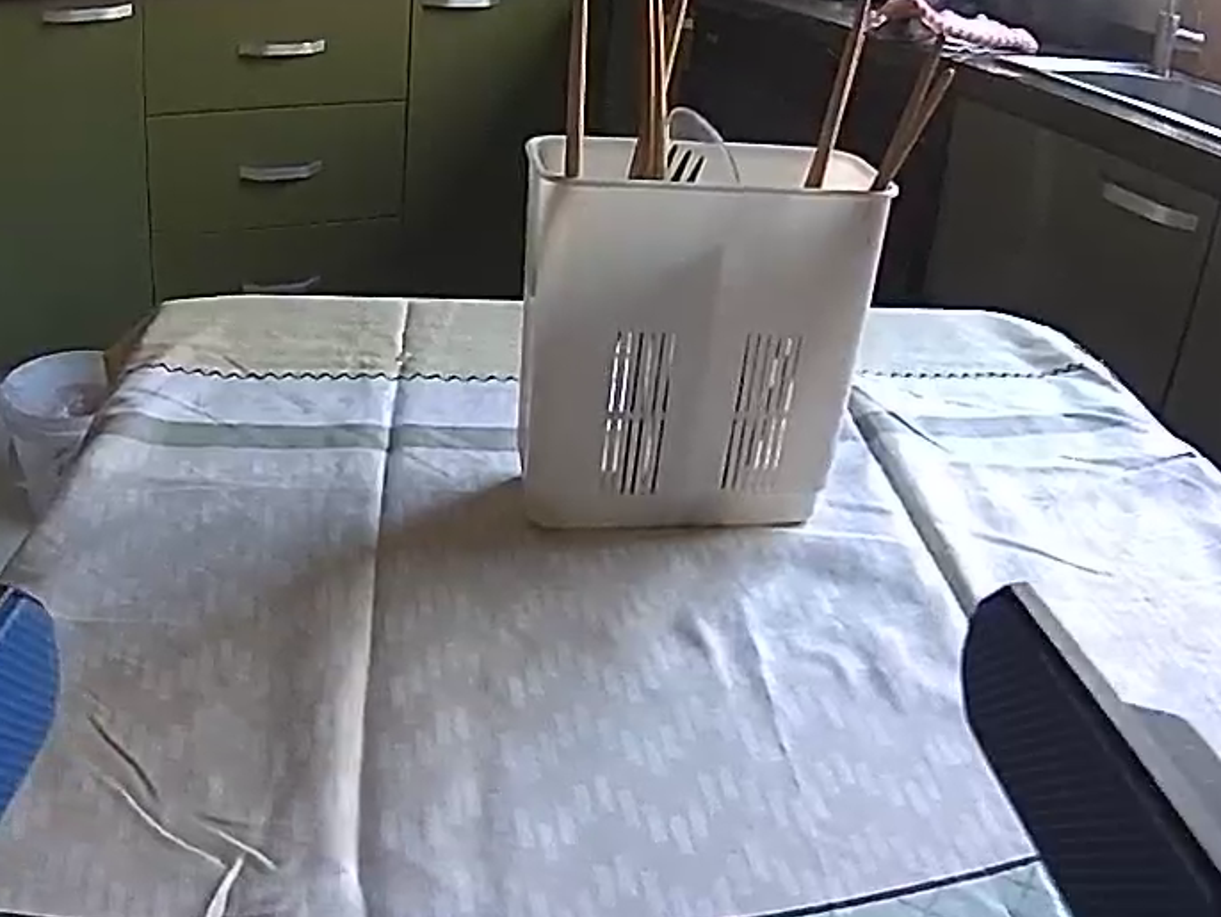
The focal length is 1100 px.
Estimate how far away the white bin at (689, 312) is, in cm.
45.4
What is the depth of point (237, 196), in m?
1.881
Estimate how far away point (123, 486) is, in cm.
46.7
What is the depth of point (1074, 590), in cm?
42.7
